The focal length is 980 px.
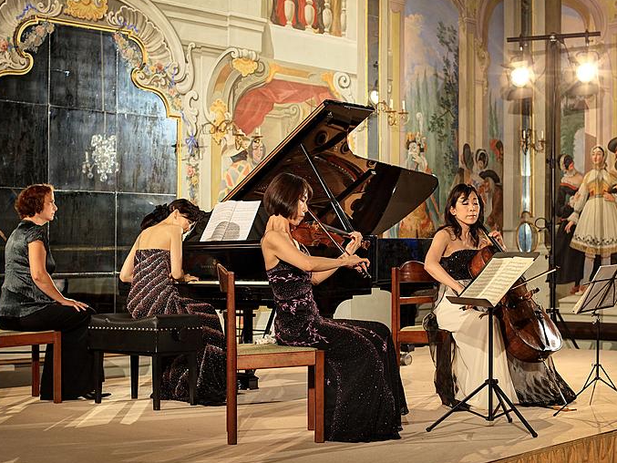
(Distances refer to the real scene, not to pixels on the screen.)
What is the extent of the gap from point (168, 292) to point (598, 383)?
2.95 metres

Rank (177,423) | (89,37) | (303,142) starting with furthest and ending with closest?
(89,37) → (303,142) → (177,423)

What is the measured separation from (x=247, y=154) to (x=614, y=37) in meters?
4.48

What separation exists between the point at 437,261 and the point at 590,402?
124 centimetres

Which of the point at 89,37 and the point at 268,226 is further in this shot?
the point at 89,37

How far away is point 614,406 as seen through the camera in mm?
5513

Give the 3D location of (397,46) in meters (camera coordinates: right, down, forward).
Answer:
(0.89, -1.85, 9.76)

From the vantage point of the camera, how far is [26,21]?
7.11 metres

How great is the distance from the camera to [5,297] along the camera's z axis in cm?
592

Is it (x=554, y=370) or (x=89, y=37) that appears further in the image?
(x=89, y=37)

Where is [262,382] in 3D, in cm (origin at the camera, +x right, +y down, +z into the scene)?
(-32, 105, 684)

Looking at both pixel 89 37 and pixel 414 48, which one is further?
pixel 414 48

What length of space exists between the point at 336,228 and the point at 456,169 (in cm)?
436

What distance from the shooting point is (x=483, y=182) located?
1064cm

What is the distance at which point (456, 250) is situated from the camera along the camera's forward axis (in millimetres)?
5600

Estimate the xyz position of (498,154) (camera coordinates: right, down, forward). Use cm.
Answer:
(209, -85, 1075)

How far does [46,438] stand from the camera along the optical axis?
15.5 feet

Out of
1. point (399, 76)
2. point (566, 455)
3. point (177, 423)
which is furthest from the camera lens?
point (399, 76)

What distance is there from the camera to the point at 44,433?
4889 millimetres

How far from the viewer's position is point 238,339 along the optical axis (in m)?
8.01

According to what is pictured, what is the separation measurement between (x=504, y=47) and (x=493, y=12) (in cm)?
41

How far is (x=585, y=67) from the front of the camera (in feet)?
33.5

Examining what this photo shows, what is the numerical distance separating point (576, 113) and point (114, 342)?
6568 millimetres
